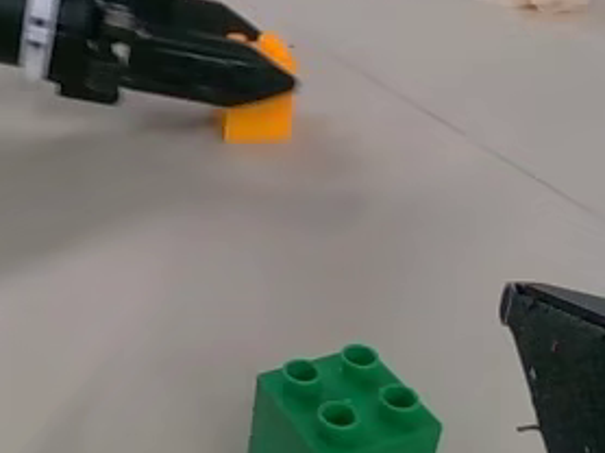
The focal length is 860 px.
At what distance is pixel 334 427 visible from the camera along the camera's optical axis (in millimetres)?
189

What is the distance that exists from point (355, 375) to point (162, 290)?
0.11m

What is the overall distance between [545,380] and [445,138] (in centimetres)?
33.9

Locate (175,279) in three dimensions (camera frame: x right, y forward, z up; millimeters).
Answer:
(-45, 300, -18)

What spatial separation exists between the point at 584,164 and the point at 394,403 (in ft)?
0.82

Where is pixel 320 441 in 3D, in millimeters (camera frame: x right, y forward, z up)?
(4, 190, -47)

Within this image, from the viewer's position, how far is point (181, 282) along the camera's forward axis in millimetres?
299

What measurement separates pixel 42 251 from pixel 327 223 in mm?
112

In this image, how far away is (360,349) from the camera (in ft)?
0.71

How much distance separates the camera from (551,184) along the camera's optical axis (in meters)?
0.40

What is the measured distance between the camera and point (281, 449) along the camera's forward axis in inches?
7.94

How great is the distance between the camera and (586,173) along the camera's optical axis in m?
0.41

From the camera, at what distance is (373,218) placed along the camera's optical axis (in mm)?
354

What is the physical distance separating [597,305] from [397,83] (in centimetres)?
40.5

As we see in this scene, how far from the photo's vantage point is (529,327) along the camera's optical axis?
0.336 ft

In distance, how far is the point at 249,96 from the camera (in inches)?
15.10

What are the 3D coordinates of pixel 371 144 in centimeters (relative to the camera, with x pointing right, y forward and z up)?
(3.1, 41.7, 3.9)
